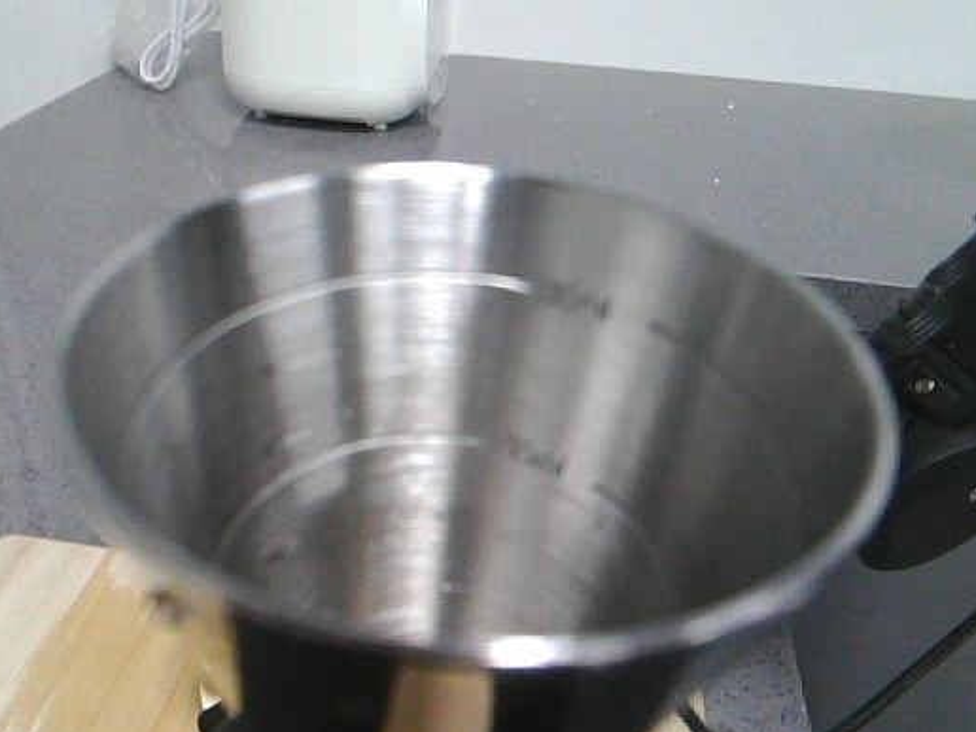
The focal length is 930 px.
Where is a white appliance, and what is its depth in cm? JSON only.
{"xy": [333, 55], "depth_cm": 86.7}
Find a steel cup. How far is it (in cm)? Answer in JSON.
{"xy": [475, 435], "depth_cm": 12.0}
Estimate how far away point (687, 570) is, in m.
0.105
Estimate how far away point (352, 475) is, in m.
0.119
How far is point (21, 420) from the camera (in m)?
0.478
